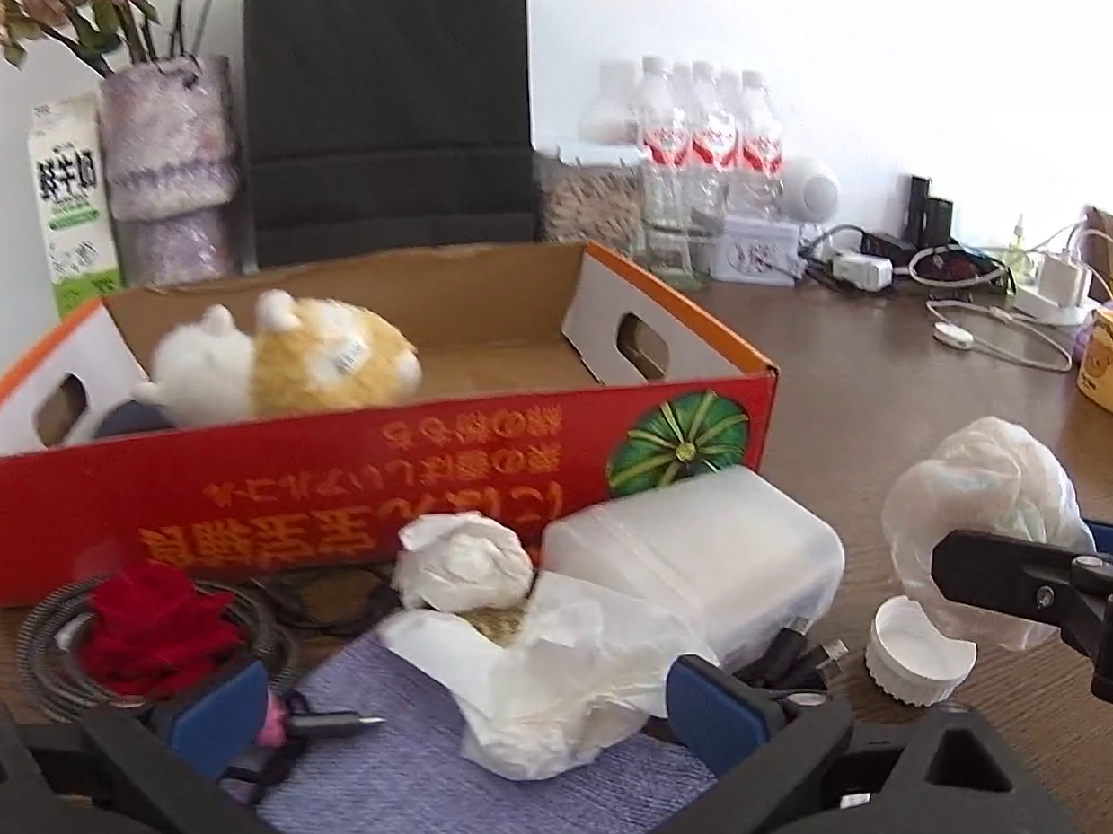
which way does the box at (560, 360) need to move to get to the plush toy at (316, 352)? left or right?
left
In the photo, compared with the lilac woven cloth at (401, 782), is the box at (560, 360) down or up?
up
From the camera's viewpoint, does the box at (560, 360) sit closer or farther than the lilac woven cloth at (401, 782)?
farther
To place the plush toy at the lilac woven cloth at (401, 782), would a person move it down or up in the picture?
down
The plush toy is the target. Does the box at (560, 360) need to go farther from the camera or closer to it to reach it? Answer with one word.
closer
